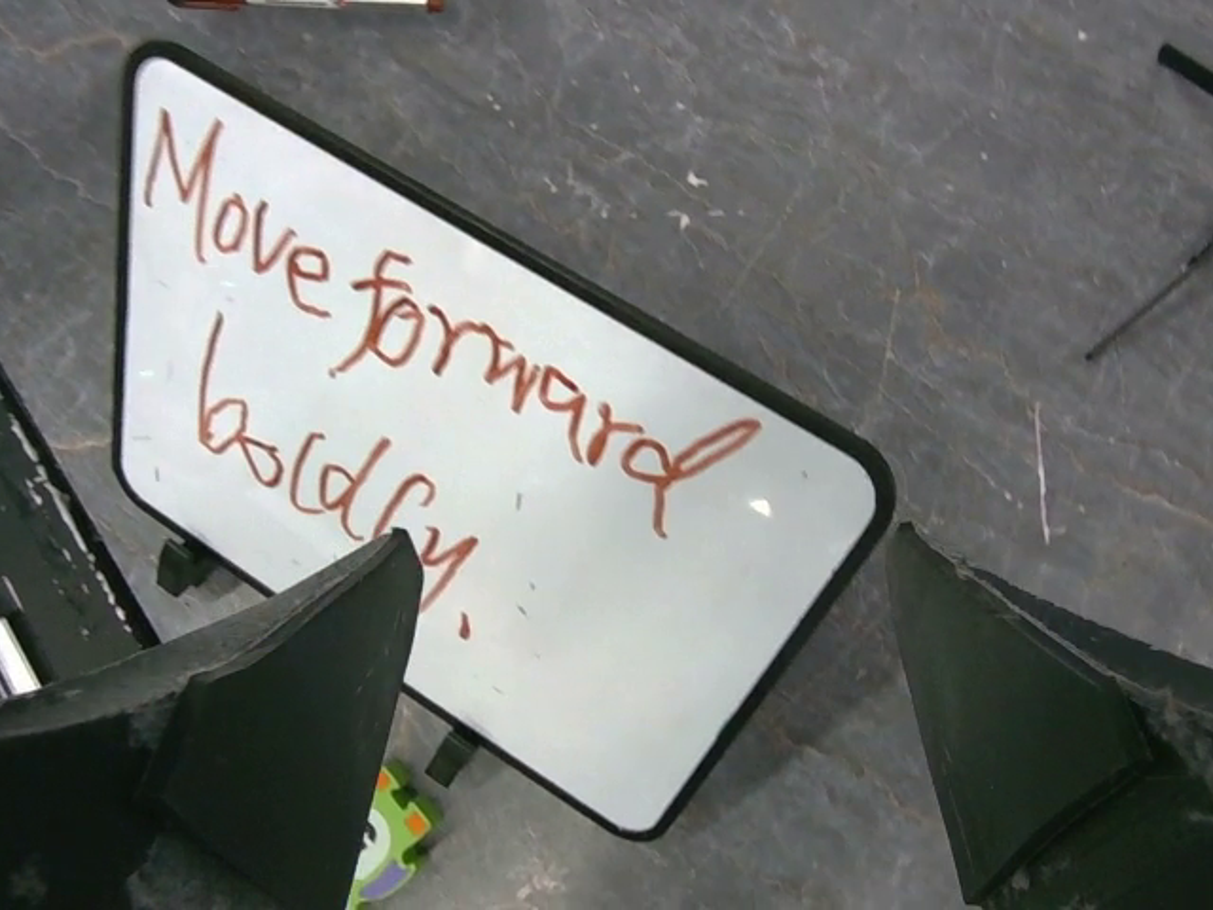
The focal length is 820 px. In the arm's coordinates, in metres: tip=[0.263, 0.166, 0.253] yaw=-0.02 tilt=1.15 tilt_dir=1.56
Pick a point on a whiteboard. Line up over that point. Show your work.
Whiteboard: at (385, 378)
Where the gripper would land: (661, 608)
Error right in the picture ≈ -0.099 m
Error up in the picture ≈ 0.079 m
Picture right, in the arm's axes = (cos(yaw), sin(yaw)) = (cos(-0.02), sin(-0.02)) = (1.000, -0.020)
Picture up, in the arm's axes = (-sin(yaw), cos(yaw)) = (0.020, 1.000)
Move = error right × picture right + error up × picture up = -0.099 × (1.000, -0.020) + 0.079 × (0.020, 1.000) = (-0.097, 0.081) m
Goal = tip + move = (0.263, 0.166) + (-0.097, 0.081) = (0.166, 0.247) m
Distance to move = √((-0.097)² + 0.081²) = 0.126 m
Lined up before moving (within 0.02 m)? 0.126 ≥ 0.02, so no
